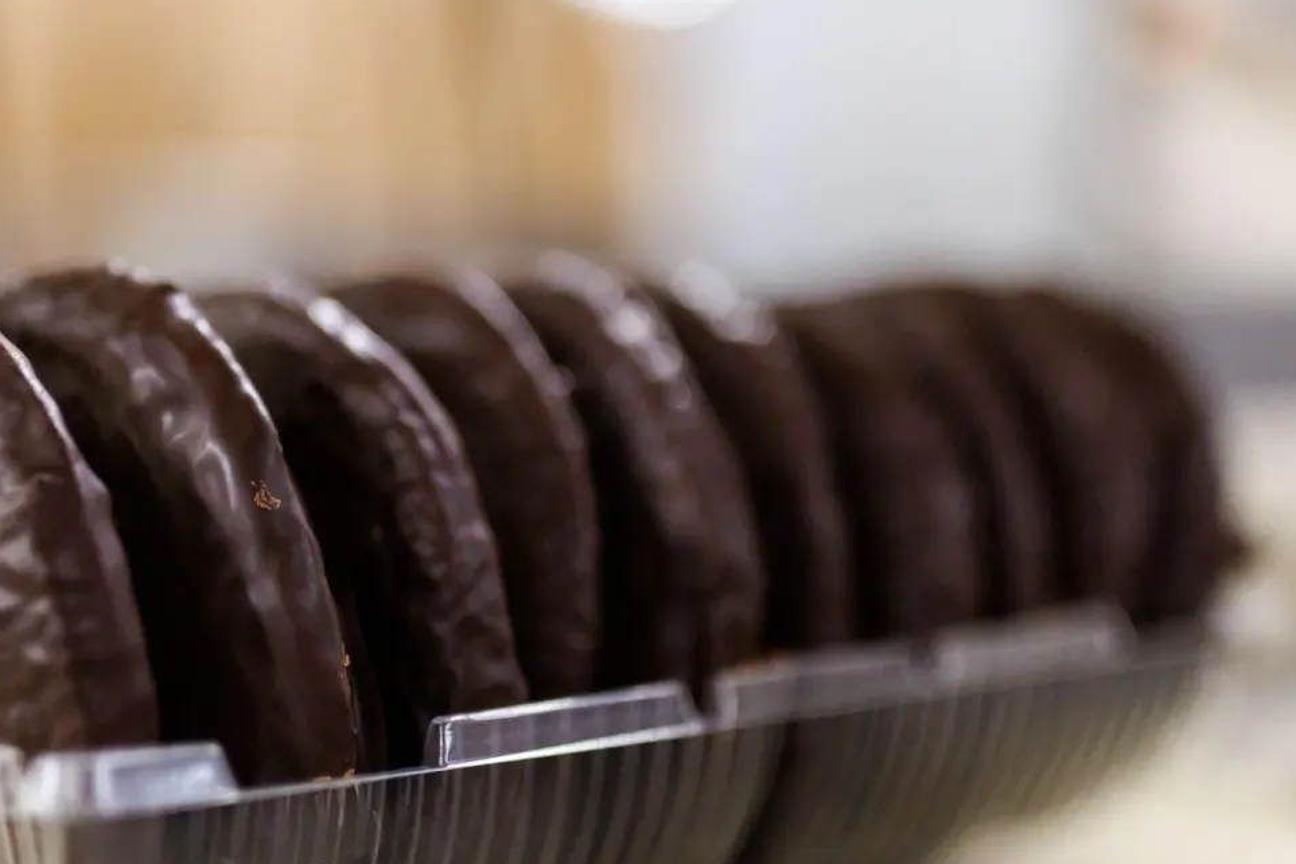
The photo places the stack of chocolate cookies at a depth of 29.2 cm.
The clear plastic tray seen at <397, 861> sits 29.0 cm from the camera.
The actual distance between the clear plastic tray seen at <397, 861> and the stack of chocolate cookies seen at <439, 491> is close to 3.9 cm.
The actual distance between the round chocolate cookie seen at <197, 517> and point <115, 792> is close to 3.0 cm.
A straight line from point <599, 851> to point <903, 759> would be 5.3 cm long.
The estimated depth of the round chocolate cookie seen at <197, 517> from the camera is 27.6 cm.
